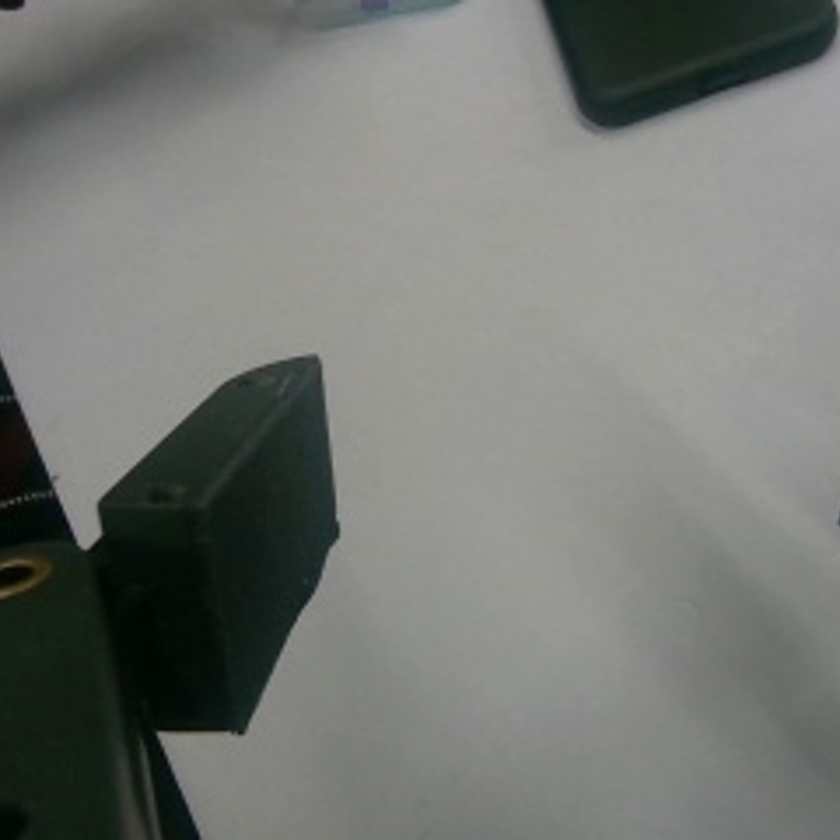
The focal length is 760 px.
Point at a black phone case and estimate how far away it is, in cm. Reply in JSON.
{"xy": [656, 54], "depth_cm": 22.3}
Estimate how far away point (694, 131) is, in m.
0.216
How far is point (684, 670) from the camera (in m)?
0.143
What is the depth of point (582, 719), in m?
0.143
